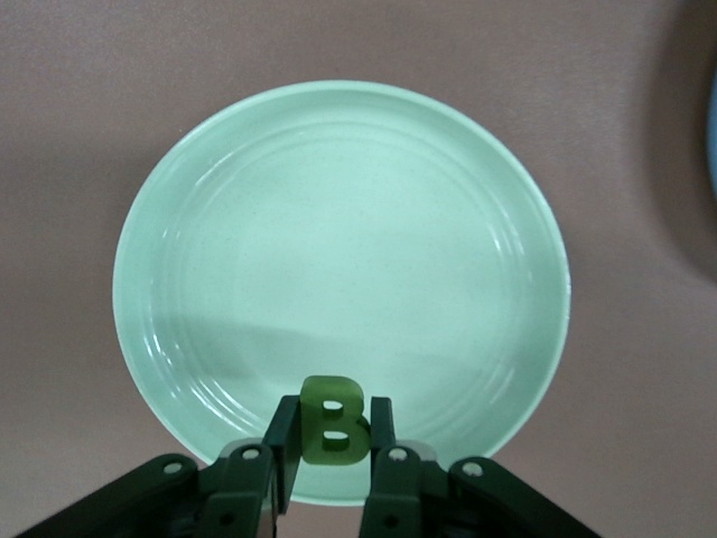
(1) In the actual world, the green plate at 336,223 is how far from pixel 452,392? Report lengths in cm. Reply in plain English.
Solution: In the real scene, the green plate at 336,223 and pixel 452,392 are separated by 10.4 cm, point to point.
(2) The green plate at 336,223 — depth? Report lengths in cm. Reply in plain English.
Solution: In camera coordinates, the green plate at 336,223 has a depth of 19.7 cm.
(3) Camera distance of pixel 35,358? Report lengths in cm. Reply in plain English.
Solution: Pixel 35,358 appears at a camera distance of 22.4 cm.
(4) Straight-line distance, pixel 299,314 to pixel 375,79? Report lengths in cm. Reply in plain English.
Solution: Measured point to point, pixel 299,314 and pixel 375,79 are 11.2 cm apart.
